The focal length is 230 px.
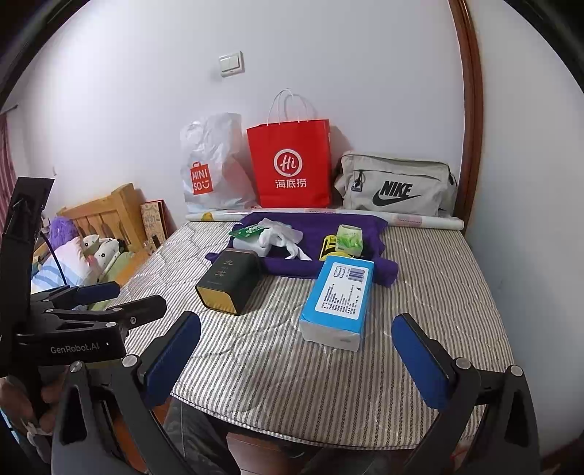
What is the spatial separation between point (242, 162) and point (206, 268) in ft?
1.247

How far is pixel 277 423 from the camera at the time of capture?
232 millimetres

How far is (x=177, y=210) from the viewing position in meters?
0.947

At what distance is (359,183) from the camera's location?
0.604m

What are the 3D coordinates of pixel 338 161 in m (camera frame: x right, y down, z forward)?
(0.131, -0.274, 0.661)

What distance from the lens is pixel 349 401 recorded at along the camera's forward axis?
0.250 metres

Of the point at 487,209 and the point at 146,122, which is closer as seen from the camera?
the point at 487,209

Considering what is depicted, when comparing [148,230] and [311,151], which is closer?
[311,151]

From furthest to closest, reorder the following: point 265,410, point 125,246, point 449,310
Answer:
1. point 125,246
2. point 449,310
3. point 265,410

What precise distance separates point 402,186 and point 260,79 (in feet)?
1.844

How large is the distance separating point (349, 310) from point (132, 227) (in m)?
1.113

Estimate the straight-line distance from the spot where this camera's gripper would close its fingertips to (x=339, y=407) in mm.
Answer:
219

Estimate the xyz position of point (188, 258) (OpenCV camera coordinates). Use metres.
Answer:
(-0.290, 0.026, 0.558)

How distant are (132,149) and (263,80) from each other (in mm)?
718

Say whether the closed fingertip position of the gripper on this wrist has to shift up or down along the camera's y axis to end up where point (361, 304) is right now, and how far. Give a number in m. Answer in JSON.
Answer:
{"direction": "down", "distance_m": 0.045}

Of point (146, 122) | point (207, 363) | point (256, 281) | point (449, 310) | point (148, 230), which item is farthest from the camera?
point (148, 230)

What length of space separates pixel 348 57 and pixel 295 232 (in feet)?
1.884

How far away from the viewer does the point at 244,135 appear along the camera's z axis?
67.9 centimetres

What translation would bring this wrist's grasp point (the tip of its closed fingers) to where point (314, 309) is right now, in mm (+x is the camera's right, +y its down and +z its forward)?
(25, 51, 187)

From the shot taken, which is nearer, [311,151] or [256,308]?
[256,308]

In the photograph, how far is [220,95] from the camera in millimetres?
625

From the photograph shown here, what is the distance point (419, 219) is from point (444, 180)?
0.497 feet

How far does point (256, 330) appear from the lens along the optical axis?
0.362 m

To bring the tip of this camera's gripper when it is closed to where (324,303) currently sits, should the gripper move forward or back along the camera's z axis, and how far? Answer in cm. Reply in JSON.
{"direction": "forward", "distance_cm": 19.4}

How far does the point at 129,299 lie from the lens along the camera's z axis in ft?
1.428

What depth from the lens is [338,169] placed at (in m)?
0.688

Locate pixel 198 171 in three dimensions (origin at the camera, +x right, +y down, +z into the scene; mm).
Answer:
(-309, -242, 628)
